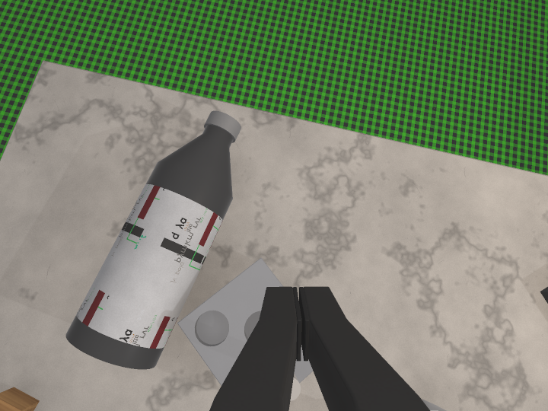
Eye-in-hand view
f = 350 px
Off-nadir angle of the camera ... 14 degrees
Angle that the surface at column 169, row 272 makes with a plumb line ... 55 degrees
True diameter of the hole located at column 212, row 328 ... 25 millimetres
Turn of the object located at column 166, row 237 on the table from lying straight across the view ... 67 degrees
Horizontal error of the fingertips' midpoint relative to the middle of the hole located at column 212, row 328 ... 49 millimetres
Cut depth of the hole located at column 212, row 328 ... 9 millimetres
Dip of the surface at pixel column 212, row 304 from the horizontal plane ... 0 degrees
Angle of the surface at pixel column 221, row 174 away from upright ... 36 degrees
